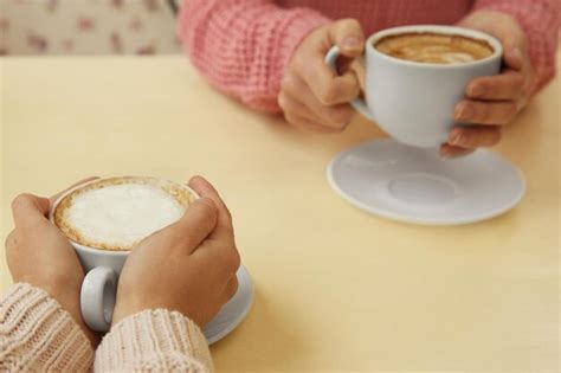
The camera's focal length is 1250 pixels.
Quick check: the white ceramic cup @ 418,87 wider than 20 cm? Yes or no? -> no
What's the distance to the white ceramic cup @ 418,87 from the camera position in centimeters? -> That's 98.3 cm.
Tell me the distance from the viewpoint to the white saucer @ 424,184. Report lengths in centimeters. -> That's 106.6 cm.
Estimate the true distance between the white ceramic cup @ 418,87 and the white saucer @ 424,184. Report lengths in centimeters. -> About 11.3 cm.
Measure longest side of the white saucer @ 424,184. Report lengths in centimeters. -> 16.8 cm.
